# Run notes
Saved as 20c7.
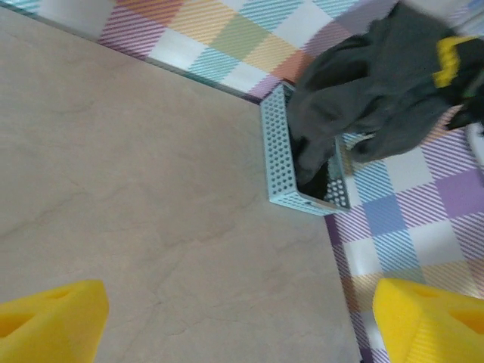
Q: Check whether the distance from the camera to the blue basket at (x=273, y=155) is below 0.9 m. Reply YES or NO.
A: YES
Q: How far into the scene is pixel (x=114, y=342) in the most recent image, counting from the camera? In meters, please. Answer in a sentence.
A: I'd estimate 0.359 m.
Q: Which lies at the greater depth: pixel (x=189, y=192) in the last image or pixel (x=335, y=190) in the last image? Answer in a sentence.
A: The more distant is pixel (x=335, y=190) in the last image.
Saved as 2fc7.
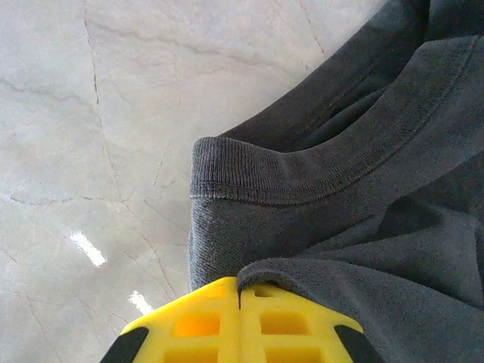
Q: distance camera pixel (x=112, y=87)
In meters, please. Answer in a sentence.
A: The depth is 0.178 m.
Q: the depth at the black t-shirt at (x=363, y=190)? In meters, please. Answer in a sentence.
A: It's 0.148 m away.
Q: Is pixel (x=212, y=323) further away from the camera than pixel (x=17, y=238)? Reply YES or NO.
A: NO
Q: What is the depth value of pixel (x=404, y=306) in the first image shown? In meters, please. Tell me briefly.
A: About 0.078 m.
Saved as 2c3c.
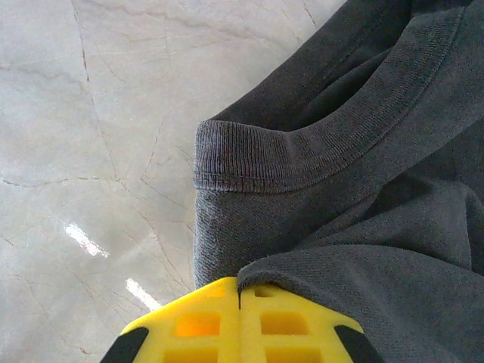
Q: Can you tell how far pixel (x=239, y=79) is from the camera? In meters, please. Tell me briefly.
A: Maybe 0.184 m.
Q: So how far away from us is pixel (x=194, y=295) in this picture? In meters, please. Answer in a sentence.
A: Its depth is about 0.078 m.
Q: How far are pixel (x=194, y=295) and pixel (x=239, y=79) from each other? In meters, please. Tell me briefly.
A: Roughly 0.142 m in a straight line.
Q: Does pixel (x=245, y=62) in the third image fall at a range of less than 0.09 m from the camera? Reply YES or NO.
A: NO
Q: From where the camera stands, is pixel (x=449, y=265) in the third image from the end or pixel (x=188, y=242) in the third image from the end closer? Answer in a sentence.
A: Pixel (x=188, y=242) in the third image from the end is closer to the camera.
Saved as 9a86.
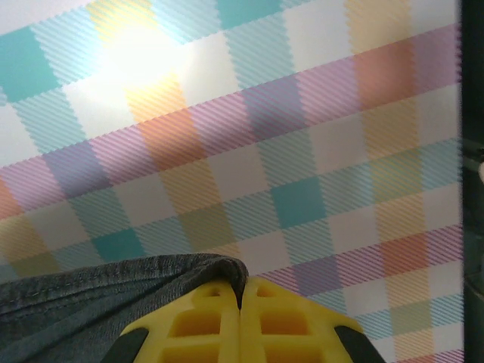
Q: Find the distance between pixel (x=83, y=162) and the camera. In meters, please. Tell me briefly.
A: 0.500 m or so.
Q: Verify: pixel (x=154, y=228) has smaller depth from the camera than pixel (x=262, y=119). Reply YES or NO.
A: NO
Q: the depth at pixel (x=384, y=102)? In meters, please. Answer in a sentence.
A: It's roughly 0.470 m from the lens.
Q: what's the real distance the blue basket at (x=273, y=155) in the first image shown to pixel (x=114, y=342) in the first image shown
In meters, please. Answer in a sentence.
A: That's roughly 0.465 m.
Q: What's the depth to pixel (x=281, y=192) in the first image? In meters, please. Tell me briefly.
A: 0.624 m, roughly.
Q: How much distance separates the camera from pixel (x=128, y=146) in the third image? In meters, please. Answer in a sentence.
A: I'd say 0.179 m.
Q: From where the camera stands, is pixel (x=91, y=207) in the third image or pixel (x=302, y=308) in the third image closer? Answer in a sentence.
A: Pixel (x=302, y=308) in the third image sits closer.
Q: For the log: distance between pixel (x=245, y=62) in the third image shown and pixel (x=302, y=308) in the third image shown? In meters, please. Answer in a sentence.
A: It comes to 0.154 m.
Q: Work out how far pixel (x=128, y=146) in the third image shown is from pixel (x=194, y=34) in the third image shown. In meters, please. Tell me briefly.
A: roughly 0.078 m
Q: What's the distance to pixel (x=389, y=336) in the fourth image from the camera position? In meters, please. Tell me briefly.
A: Depth: 0.663 m.
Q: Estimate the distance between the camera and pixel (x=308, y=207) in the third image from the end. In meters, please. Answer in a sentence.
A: I'd say 0.136 m.
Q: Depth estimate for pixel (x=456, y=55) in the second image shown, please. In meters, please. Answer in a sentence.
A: The depth is 0.161 m.
